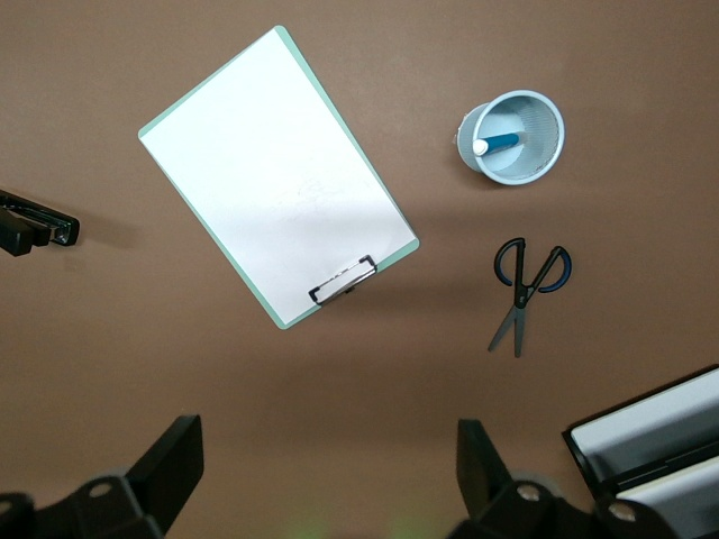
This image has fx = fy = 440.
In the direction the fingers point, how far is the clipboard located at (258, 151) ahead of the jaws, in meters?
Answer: 0.391m
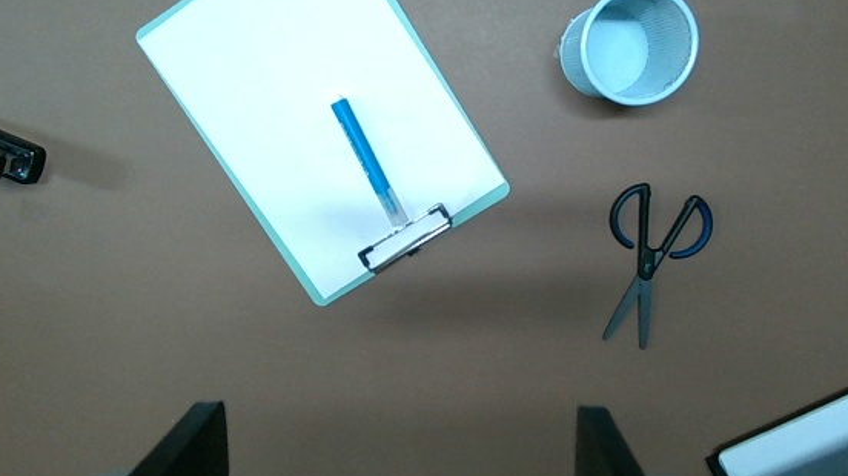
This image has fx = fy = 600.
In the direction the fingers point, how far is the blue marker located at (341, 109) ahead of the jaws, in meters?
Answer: 0.390m
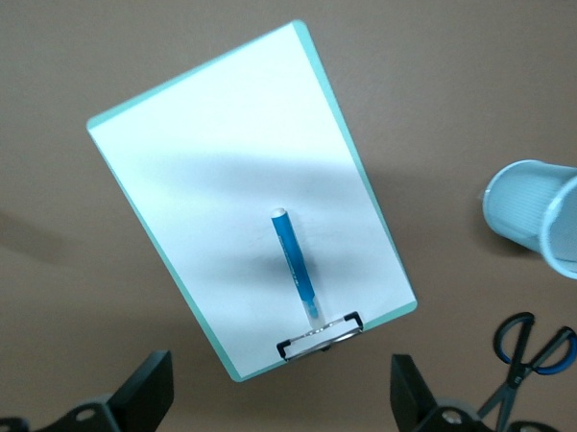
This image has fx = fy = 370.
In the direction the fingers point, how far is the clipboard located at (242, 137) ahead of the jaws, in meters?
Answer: 0.204m
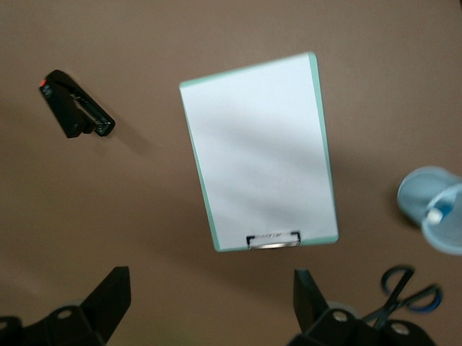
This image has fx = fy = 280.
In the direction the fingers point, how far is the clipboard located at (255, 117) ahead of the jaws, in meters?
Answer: 0.307m
